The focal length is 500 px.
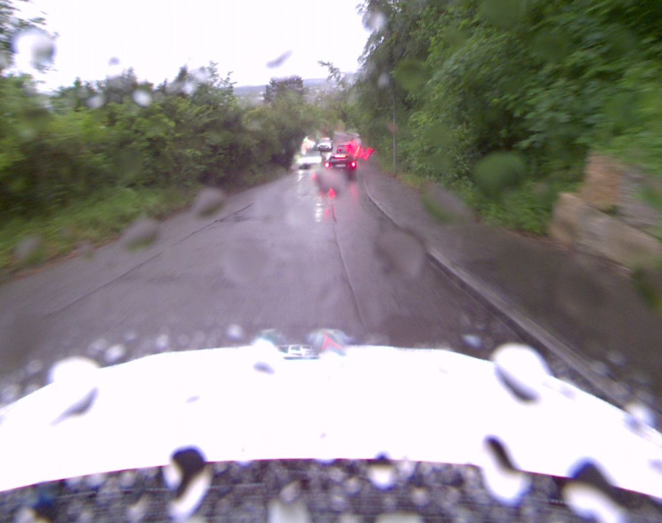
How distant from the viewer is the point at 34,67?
9130 mm

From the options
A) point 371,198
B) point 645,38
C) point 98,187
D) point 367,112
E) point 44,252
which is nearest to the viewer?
point 44,252

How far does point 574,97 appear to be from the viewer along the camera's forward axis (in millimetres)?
8087

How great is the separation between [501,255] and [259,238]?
408cm

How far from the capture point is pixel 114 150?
11.7 metres

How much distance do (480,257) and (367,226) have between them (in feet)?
13.3

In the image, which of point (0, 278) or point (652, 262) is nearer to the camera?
point (652, 262)

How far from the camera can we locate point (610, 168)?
235 inches

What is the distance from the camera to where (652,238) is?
17.1 ft

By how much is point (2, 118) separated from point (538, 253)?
903cm

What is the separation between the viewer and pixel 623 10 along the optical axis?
7486 mm

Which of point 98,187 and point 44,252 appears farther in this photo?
point 98,187

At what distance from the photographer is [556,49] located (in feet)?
25.7

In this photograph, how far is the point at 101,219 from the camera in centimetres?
869

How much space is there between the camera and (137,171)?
36.8 feet

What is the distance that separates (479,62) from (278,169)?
71.1ft

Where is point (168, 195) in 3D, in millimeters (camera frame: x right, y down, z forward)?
(-4059, -1609, 11885)

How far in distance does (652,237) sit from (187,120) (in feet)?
51.3

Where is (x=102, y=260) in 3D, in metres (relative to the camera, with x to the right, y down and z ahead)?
(-3.31, -0.03, 7.04)

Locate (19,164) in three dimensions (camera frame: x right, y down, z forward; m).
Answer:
(-5.23, -1.59, 7.76)

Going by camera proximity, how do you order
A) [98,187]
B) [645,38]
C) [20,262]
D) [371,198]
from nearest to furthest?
[20,262]
[645,38]
[98,187]
[371,198]

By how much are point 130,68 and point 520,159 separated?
13.7 meters

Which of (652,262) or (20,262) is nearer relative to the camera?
(652,262)
